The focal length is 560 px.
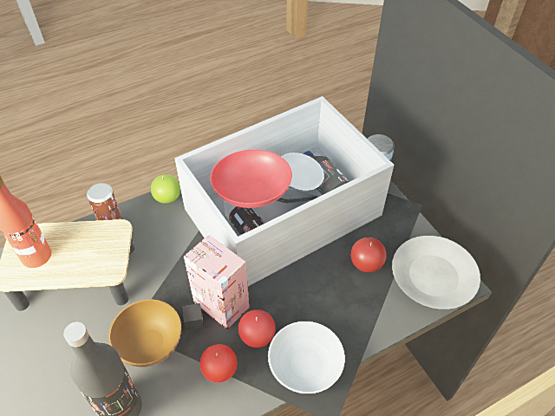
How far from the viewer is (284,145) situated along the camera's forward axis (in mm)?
1333

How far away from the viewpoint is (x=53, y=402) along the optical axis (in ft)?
3.342

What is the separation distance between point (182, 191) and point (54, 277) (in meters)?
0.325

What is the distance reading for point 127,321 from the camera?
109.5 centimetres

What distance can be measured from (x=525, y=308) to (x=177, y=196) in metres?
1.367

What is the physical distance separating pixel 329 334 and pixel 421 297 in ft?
0.719

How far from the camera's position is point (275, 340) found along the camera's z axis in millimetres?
1060

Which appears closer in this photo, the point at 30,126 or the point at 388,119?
the point at 388,119

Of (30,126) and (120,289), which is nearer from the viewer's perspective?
(120,289)

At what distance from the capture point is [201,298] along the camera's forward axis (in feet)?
3.611

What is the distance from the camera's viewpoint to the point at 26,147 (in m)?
2.481

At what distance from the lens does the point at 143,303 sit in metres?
1.097

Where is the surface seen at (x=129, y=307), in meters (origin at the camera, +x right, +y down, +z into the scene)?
(-0.288, 0.194, 1.087)

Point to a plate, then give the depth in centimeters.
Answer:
(436, 272), 119.4 centimeters

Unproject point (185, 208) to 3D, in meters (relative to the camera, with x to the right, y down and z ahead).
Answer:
(-0.216, 0.001, 1.302)

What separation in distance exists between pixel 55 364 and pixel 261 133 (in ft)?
2.091

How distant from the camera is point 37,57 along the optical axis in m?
2.898
